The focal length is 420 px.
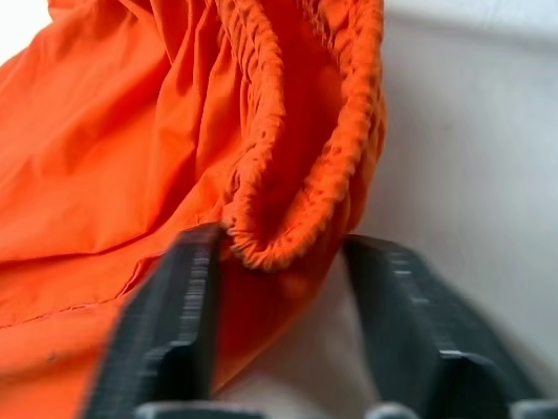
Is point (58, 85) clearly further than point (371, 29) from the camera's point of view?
Yes

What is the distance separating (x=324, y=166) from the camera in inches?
3.15

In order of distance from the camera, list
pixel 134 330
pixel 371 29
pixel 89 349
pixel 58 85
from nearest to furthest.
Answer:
pixel 134 330
pixel 371 29
pixel 89 349
pixel 58 85

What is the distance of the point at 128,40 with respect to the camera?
20.7cm

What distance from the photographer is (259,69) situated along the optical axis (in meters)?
0.094

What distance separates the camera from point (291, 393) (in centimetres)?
11.2

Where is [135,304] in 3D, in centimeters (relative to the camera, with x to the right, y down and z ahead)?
(-2.3, 1.5, 6.5)

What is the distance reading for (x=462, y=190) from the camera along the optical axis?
12.2cm

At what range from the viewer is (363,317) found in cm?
8.5

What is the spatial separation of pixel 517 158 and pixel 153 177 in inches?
4.41

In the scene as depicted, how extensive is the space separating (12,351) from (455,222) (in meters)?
0.141

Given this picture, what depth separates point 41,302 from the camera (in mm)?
139

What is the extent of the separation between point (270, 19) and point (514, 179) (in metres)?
0.080

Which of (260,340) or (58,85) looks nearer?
(260,340)

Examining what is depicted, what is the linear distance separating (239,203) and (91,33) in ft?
0.669

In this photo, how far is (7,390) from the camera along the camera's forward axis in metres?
0.125

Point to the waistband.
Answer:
[310,121]

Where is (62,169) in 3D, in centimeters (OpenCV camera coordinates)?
(-9.3, -1.7, 17.2)
